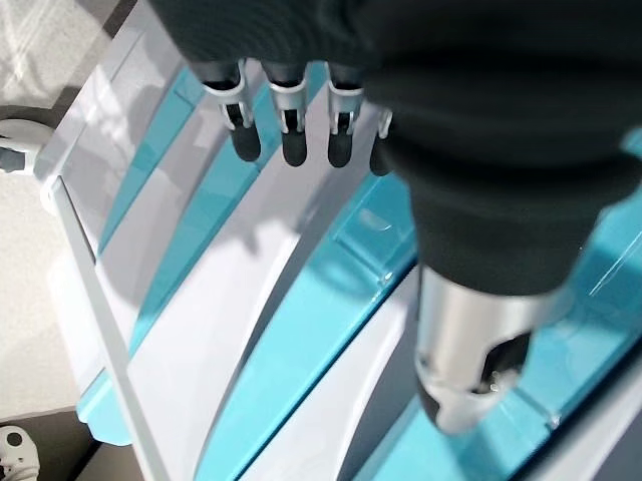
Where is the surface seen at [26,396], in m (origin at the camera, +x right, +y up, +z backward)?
(-0.698, -0.316, -0.747)

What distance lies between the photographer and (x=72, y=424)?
0.890m

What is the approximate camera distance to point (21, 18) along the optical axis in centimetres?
42.5

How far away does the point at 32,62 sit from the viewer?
455 millimetres

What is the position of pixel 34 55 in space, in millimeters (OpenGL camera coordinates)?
(-413, 307, -452)

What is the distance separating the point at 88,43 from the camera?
482 millimetres

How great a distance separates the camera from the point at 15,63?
0.445 metres

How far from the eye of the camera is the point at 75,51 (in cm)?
47.8

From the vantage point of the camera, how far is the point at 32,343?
2.244ft

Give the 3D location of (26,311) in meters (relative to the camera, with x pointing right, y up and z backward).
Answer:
(-0.595, -0.094, -0.639)

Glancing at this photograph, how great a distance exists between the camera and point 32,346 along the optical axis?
68.8cm

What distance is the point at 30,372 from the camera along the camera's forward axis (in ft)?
2.361
